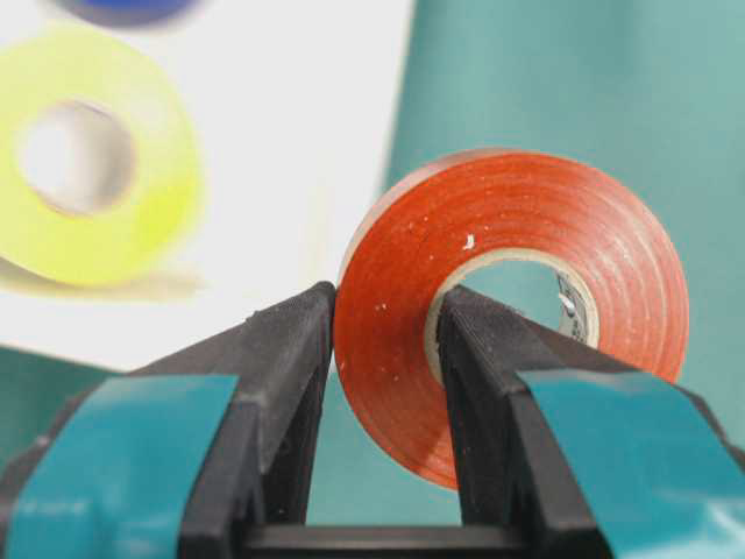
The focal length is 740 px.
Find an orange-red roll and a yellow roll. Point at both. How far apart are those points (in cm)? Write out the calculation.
Orange-red roll: pixel (482, 203), depth ~ 13.5 cm
Yellow roll: pixel (73, 64), depth ~ 21.7 cm
Offset across the image ~ 11.7 cm
Depth offset = 21.7 - 13.5 = 8.2 cm
Total distance = sqrt(offset across the image**2 + depth offset**2) = sqrt(11.7**2 + 8.2**2) = 14.3 cm
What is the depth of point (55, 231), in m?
0.220
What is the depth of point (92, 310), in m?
0.219
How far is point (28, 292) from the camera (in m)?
0.217
